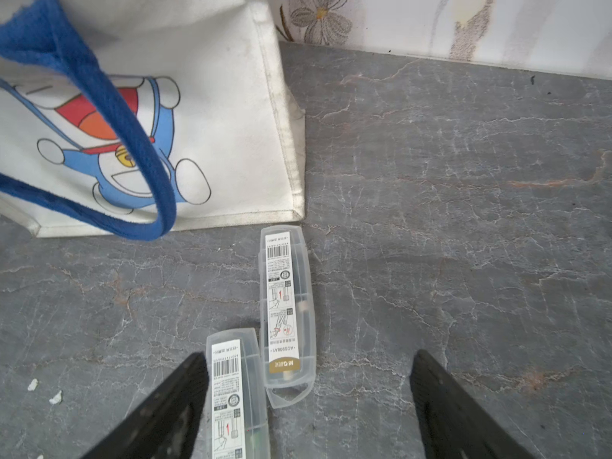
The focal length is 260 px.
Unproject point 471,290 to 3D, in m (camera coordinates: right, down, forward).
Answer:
(0.144, 0.050, 0.229)

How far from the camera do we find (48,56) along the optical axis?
105 mm

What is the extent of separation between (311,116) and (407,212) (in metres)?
0.175

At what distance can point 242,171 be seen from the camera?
0.791 feet

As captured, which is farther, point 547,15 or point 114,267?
point 547,15

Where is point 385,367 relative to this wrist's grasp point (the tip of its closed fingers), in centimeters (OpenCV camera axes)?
(6.5, 5.6, 11.7)

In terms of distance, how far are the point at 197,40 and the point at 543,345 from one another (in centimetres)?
32.1

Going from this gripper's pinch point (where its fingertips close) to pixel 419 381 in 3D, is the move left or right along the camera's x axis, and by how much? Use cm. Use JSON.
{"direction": "right", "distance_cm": 3.9}

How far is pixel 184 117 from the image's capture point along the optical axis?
20.2 cm

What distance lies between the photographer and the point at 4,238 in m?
0.319

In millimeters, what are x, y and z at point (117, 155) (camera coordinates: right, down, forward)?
(-168, -62, 228)

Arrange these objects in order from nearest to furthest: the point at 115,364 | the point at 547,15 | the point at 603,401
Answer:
the point at 603,401 → the point at 115,364 → the point at 547,15

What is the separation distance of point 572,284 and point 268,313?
0.849 feet

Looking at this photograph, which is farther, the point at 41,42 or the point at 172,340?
the point at 172,340

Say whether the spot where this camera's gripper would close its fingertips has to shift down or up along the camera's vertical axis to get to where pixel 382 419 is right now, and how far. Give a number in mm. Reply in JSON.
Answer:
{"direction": "down", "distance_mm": 86}

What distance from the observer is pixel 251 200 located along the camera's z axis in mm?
265

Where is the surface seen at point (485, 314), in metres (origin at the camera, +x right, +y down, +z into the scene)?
(0.150, 0.067, 0.221)

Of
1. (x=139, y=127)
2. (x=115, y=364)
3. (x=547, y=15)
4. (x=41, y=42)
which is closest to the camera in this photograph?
(x=41, y=42)

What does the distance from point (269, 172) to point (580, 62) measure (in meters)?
0.426

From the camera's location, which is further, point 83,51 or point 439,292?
point 439,292

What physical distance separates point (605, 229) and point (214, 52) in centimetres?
35.6

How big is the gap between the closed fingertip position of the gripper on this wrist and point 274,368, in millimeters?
128

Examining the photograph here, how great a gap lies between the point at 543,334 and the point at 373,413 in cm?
14.8

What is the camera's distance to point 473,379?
0.668ft

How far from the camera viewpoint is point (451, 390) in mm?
76

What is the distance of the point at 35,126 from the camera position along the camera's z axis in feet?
0.700

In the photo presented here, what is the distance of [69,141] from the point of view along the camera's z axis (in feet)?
0.731
